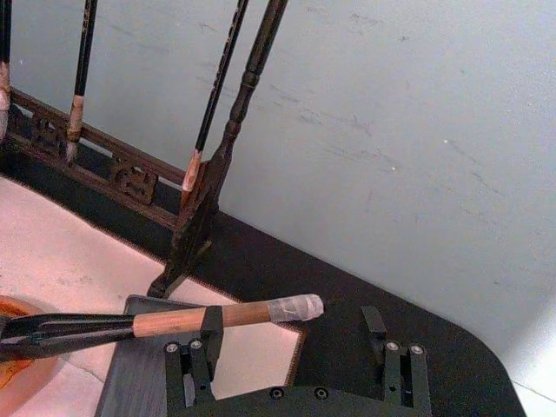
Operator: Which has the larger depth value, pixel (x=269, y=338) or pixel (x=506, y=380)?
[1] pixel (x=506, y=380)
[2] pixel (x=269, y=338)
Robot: [1]
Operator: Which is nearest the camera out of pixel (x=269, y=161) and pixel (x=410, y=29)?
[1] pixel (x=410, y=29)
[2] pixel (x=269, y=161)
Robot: [1]
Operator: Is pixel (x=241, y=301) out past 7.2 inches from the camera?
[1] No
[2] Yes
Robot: [2]
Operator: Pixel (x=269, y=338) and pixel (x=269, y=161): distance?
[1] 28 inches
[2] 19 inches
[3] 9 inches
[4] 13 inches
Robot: [3]
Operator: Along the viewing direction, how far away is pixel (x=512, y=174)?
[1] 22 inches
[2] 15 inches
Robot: [2]
